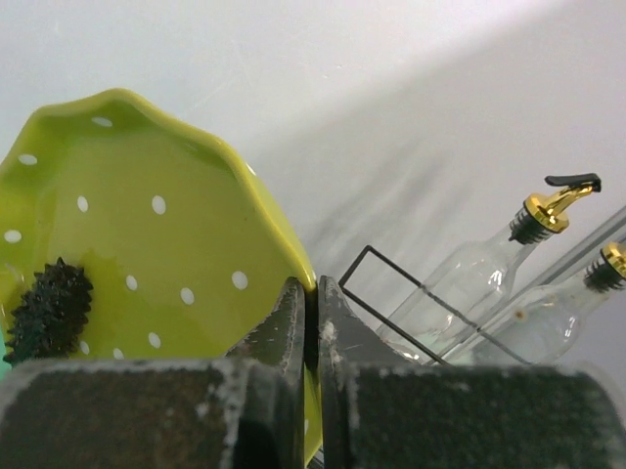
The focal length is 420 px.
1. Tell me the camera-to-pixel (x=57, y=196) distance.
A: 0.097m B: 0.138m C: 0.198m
C
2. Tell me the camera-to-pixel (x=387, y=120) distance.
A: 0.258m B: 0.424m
B
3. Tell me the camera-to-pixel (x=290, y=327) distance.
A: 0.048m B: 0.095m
B
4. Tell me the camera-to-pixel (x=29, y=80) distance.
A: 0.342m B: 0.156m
A
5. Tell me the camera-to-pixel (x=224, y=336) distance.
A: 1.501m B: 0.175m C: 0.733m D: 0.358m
B
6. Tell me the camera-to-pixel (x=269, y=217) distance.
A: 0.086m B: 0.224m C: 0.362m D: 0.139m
D
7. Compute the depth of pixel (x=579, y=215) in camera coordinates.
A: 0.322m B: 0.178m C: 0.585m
C
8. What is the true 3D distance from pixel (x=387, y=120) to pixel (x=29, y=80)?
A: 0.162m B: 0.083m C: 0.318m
C
